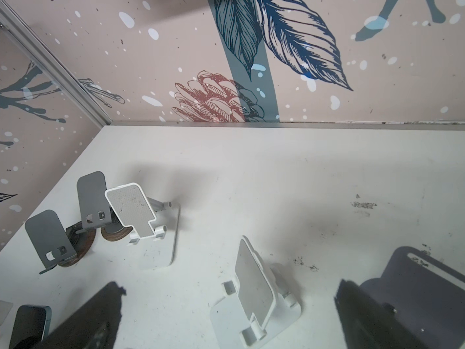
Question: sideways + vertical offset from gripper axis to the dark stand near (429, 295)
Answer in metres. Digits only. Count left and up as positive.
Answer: (-0.156, -0.075)

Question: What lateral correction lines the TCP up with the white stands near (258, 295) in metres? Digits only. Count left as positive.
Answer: -0.025

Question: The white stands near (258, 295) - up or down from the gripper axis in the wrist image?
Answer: down

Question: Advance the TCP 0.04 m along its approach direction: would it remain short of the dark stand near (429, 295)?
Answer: Yes

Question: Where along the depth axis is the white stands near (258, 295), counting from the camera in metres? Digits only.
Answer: 0.208

